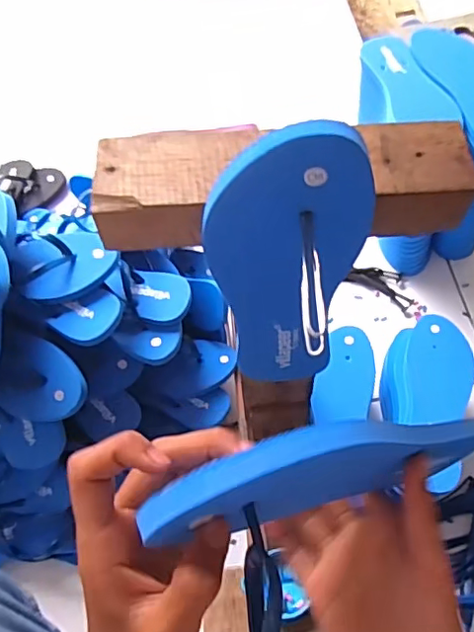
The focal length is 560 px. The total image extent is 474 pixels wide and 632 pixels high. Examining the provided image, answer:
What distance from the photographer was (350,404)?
0.73 metres

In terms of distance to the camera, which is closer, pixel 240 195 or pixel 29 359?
pixel 240 195

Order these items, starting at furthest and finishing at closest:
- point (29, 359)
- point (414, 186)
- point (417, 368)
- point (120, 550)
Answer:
point (417, 368) > point (29, 359) > point (414, 186) > point (120, 550)

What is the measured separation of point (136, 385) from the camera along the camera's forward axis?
767 mm

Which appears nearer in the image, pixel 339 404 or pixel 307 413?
pixel 307 413

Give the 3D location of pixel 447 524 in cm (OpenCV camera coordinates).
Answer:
(28.3, 28.0, 72.2)

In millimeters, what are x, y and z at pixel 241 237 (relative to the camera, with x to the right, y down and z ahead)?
(3, -43, 310)

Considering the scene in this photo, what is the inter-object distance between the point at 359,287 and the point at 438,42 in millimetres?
378

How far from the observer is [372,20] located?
4.842ft

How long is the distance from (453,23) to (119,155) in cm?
106.5

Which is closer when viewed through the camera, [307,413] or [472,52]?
[307,413]

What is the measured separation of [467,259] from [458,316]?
0.373 ft

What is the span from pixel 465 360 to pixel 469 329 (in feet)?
0.57

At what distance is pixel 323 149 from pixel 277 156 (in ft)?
0.07

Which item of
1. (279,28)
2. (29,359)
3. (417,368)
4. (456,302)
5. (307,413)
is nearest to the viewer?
(307,413)

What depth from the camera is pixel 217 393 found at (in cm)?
78.0

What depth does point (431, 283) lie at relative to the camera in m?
0.92

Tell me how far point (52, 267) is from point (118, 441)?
1.541 ft

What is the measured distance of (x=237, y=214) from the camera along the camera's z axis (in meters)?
0.29

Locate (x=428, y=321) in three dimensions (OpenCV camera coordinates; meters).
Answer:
(0.268, 0.008, 0.761)

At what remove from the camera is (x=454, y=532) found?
713 millimetres

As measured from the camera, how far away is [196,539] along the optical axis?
0.833 feet

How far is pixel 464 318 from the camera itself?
87.8cm
